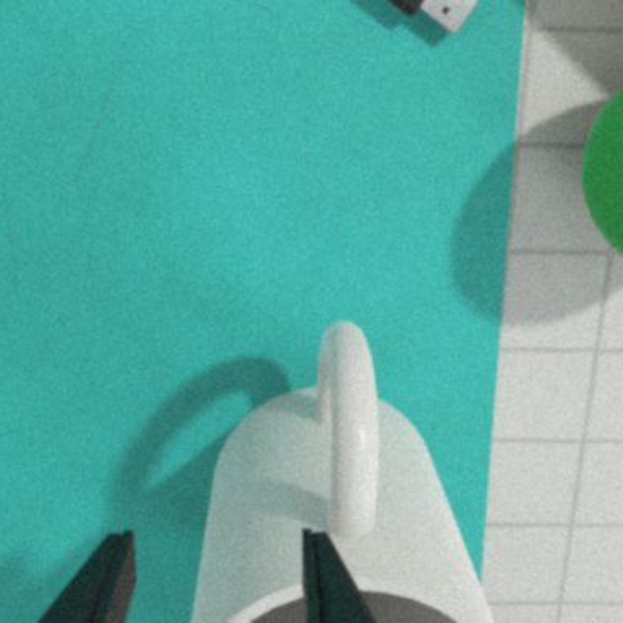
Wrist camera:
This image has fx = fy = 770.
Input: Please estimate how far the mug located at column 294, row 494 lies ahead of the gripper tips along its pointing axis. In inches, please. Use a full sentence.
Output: Along the tool axis, the mug located at column 294, row 494 sits beyond the tool tip by 1.7 inches.
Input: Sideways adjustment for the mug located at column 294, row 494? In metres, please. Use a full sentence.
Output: Laterally, the mug located at column 294, row 494 lies away from the gripper tips by 0.015 metres to the right.
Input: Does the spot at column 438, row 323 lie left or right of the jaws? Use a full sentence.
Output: With the gripper as reference, the spot at column 438, row 323 sits to the right.
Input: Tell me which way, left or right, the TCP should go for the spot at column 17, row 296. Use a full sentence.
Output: Relative to the gripper, the spot at column 17, row 296 is on the left.
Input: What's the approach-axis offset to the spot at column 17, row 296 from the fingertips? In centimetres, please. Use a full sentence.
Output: Counting only the direction the gripper points, the spot at column 17, row 296 is ahead of the jaw tips by 10.4 centimetres.
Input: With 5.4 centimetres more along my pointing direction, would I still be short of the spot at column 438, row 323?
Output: Yes.
